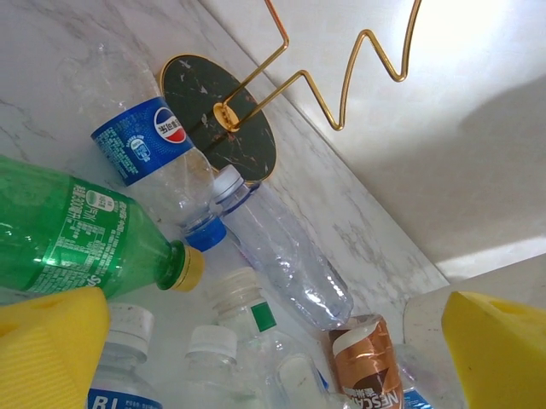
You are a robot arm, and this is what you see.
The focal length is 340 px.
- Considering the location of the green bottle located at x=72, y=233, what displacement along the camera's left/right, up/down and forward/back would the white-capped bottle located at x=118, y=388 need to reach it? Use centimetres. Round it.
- 3 cm left, then 6 cm up, then 1 cm forward.
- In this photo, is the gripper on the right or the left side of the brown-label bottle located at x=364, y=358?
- Left.
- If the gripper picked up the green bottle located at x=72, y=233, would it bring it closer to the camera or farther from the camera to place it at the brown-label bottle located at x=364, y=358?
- Farther.
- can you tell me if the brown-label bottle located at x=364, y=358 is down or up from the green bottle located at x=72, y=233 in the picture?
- Down.
